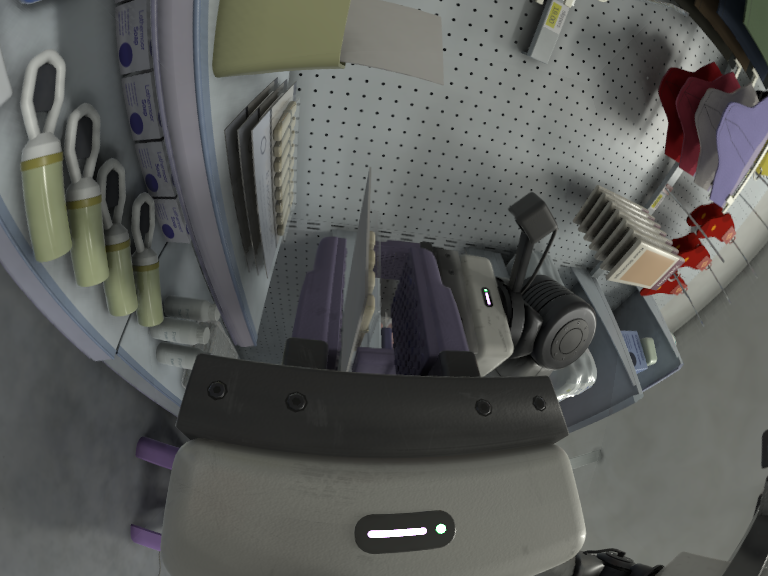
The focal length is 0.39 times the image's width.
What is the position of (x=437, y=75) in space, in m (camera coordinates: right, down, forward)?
(0.043, -0.171, 0.198)

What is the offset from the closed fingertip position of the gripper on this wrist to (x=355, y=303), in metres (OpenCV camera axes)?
(-0.011, 0.014, 0.047)

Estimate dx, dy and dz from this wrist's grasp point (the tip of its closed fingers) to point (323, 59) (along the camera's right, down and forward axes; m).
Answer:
(-0.037, -0.157, 0.037)

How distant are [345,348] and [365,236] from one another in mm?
109

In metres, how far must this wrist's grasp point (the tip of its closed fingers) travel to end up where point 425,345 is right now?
0.05

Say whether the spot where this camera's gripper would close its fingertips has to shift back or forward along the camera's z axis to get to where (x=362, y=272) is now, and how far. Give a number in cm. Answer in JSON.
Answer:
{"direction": "forward", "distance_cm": 2.2}

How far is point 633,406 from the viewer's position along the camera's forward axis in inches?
62.70

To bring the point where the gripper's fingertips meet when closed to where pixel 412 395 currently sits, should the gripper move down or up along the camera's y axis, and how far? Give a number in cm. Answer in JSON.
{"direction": "down", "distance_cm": 2.9}

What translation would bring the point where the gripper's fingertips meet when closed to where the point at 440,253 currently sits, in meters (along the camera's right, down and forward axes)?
(0.052, -0.024, 0.114)

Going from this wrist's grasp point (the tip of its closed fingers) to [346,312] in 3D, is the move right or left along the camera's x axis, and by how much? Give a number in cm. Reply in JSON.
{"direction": "left", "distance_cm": 2.8}

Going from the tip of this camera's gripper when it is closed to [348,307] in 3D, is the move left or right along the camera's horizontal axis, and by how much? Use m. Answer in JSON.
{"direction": "left", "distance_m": 0.024}

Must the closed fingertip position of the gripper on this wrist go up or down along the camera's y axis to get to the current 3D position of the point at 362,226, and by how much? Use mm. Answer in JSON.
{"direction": "up", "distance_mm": 34}

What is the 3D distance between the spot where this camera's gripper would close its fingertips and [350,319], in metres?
0.08

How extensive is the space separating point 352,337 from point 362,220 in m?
0.08

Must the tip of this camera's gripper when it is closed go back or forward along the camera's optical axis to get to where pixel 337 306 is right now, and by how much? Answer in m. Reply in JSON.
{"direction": "back", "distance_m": 0.041}

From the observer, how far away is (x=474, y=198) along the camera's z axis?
56.0 centimetres

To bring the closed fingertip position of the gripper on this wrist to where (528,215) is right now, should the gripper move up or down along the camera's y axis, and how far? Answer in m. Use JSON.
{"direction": "up", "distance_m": 0.041}

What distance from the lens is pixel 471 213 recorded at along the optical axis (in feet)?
1.94

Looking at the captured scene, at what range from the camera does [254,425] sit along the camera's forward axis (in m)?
0.05

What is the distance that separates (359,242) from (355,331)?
6.7 centimetres
